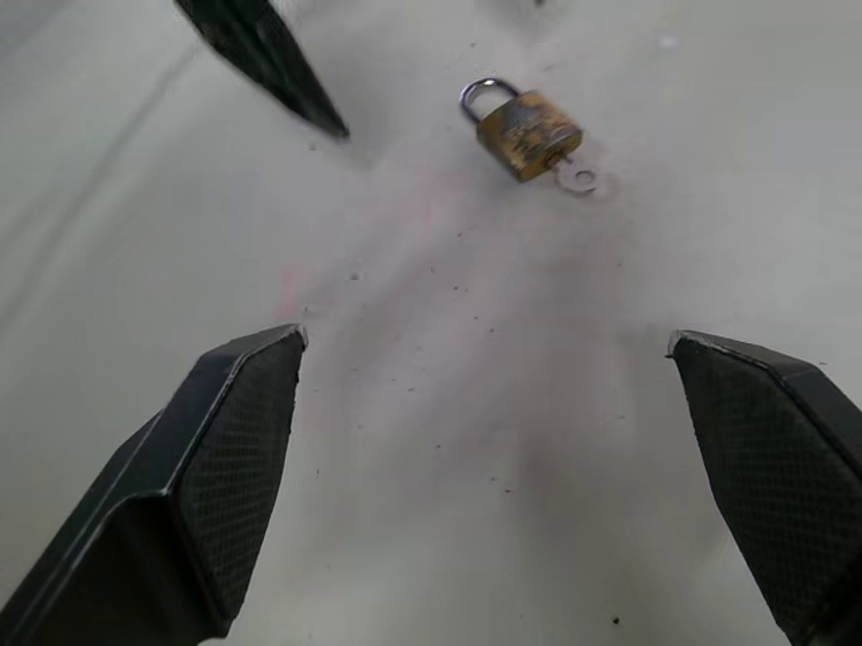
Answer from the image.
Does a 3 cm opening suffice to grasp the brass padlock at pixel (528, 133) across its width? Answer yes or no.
Yes

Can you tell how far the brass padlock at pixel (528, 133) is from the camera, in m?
0.139

